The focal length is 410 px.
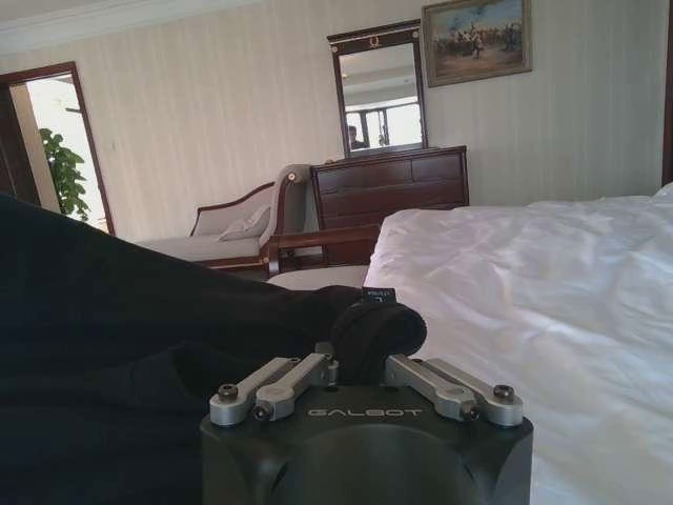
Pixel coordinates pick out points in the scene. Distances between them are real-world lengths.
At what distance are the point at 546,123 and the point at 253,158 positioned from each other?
2.47 metres

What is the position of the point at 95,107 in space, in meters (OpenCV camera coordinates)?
(-2.178, -1.362, 3.756)

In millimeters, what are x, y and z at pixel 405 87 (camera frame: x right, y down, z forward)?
(597, -1378, 3369)

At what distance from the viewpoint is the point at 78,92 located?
12.291 feet

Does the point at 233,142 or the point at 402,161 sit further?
the point at 233,142

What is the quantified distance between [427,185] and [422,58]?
1098 mm

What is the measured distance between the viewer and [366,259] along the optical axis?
3061 mm

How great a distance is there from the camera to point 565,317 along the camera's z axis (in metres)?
0.54

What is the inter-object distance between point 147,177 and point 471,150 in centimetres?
292.6

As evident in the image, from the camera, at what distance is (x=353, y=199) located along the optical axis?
10.450ft

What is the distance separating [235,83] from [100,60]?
125.9cm

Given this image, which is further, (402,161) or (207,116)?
(207,116)

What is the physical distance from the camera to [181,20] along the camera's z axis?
3505mm

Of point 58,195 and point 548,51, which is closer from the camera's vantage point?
point 548,51

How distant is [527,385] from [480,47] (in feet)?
11.52

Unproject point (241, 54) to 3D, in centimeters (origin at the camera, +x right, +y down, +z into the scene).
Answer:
(-77.9, -172.9, 351.1)

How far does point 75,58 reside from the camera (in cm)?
368.6

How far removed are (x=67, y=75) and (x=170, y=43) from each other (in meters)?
1.05

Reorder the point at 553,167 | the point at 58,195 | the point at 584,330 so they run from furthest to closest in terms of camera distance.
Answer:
the point at 58,195 → the point at 553,167 → the point at 584,330

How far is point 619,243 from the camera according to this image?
80.7cm

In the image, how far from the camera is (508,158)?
3418 mm

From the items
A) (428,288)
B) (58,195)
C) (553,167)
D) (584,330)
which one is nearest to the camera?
(584,330)

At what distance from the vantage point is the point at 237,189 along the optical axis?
3.79m
